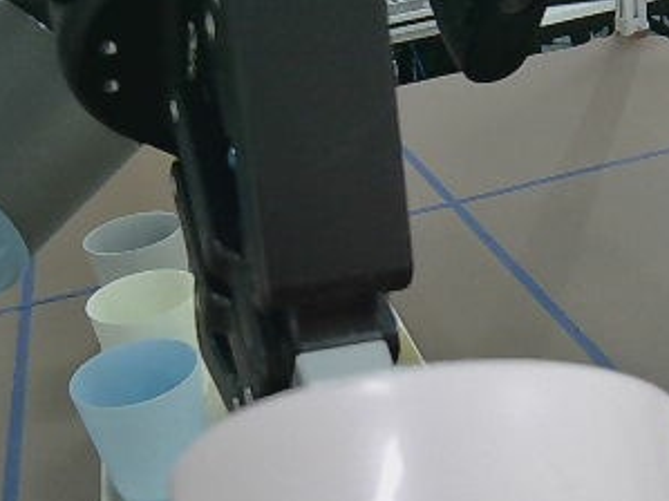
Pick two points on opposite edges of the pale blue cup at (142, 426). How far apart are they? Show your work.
True size ≈ 6.6 cm
Endpoints: (98, 448), (202, 397)
Apparent size = √((202 − 98)² + (448 − 397)²) = 116 px
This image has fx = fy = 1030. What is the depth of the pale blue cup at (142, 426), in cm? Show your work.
Depth = focal length × true size / apparent size = 1030 × 6.6 / 116 = 58.6 cm
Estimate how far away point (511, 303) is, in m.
0.79
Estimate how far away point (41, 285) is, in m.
0.95
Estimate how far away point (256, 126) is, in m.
0.20
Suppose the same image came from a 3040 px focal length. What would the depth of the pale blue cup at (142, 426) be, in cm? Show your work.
Depth = focal length × true size / apparent size = 3040 × 6.6 / 116 = 173.0 cm
